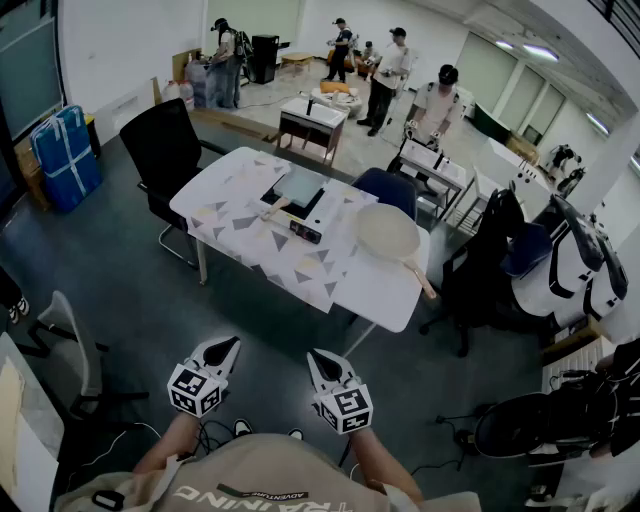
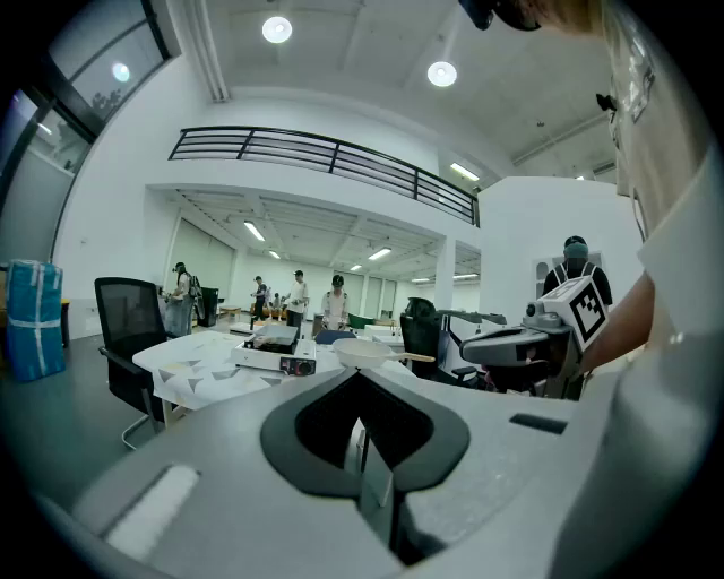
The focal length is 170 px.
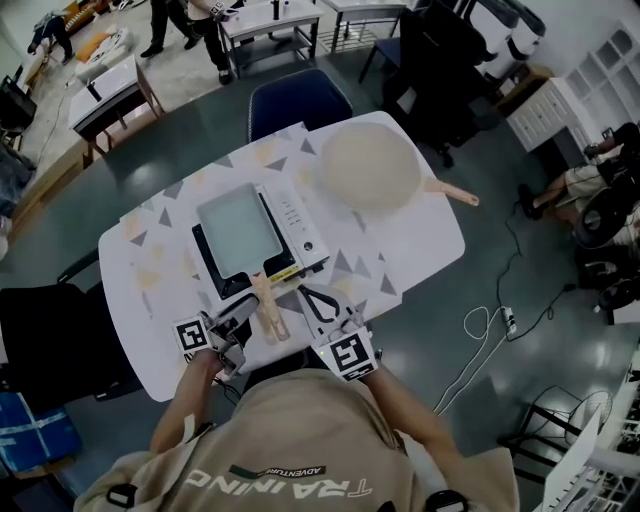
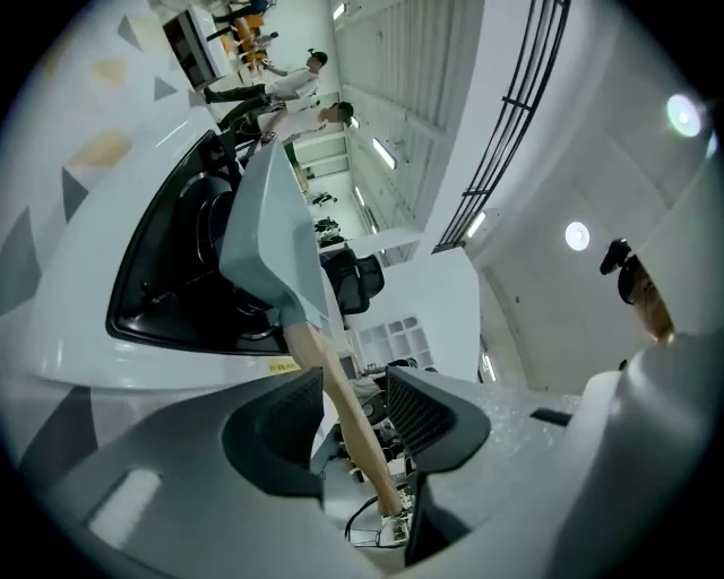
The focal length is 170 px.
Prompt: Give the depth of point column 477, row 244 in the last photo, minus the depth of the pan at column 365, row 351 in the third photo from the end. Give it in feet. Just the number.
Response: 11.6

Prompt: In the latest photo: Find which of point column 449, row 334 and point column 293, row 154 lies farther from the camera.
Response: point column 293, row 154

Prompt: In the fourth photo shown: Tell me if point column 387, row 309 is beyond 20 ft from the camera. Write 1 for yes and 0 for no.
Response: 0

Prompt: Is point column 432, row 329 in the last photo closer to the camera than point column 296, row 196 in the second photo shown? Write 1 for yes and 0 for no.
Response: 0

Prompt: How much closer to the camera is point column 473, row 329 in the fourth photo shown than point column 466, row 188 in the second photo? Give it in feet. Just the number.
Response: 2.6

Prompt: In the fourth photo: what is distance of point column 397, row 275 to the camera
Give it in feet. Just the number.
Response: 11.3

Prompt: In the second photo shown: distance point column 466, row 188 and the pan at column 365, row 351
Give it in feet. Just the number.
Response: 16.6

